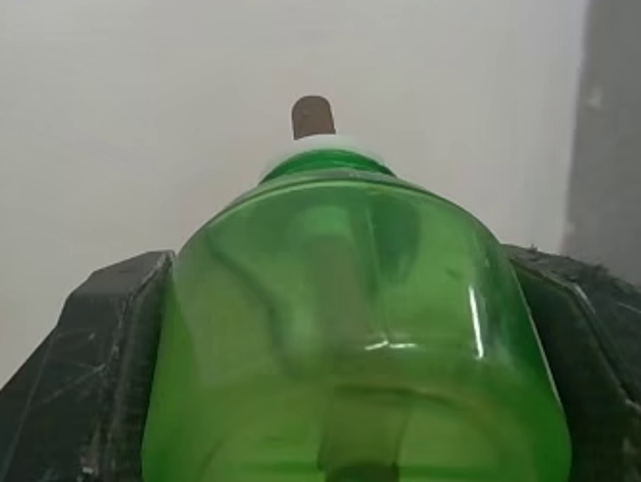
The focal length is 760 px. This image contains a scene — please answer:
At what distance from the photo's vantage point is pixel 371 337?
2.62 inches

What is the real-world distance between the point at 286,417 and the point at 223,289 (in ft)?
0.047

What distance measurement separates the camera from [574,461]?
0.076 meters

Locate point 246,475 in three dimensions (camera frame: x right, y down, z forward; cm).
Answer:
(-0.7, 2.3, 7.4)

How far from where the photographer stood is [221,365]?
0.227ft

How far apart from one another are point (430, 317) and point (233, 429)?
0.021 meters

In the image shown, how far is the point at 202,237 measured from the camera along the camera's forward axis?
87mm

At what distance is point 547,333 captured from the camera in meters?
0.081

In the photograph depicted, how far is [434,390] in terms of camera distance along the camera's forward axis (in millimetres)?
68

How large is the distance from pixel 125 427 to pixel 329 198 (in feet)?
0.103

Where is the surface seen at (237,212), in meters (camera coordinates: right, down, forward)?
(-0.010, -0.004, 0.088)

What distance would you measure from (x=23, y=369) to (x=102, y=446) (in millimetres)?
16

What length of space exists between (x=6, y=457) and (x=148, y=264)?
0.033 m

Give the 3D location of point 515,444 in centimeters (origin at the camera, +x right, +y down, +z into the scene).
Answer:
(1.8, 1.9, 7.3)

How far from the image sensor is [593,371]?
72 mm

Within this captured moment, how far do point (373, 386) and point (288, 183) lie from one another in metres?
0.030

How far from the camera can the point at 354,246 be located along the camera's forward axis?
7.5 centimetres

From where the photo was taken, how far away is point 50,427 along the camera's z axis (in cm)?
6.4
